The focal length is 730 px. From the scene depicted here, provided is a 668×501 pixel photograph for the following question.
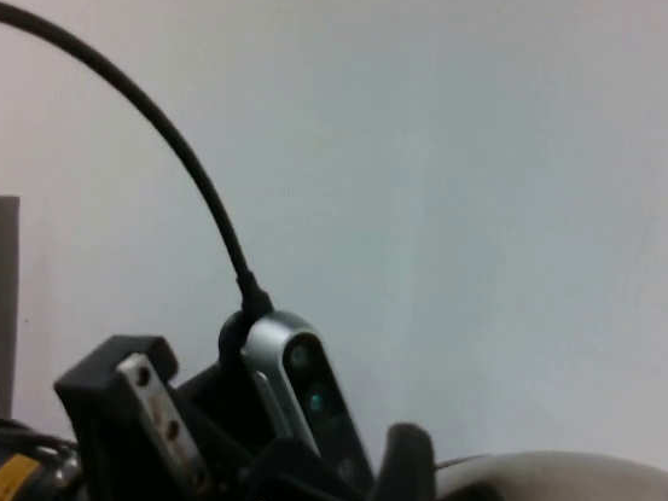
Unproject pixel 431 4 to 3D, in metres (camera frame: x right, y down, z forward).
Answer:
(0.072, -0.181, 0.550)

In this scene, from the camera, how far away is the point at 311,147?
1.899ft

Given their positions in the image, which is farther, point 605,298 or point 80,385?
point 605,298

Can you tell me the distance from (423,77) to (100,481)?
45.4 centimetres

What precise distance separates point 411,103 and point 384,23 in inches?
2.41

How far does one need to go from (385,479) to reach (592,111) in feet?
1.668

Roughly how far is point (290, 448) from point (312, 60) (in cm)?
43.8

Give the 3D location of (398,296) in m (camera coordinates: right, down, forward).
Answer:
(0.052, 0.037, 0.592)

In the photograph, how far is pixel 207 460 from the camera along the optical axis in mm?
177

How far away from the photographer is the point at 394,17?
0.555 meters

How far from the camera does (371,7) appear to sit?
555 millimetres

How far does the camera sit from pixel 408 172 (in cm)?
57.5

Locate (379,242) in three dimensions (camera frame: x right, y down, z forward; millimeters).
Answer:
(37, -7, 586)

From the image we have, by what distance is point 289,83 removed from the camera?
572 mm

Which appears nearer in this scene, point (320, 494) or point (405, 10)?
point (320, 494)

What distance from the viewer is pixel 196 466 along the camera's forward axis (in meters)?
0.173

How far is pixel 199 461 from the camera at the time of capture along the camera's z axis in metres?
0.174

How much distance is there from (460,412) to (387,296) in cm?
11.6

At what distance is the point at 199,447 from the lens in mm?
177

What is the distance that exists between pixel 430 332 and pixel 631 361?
0.160m
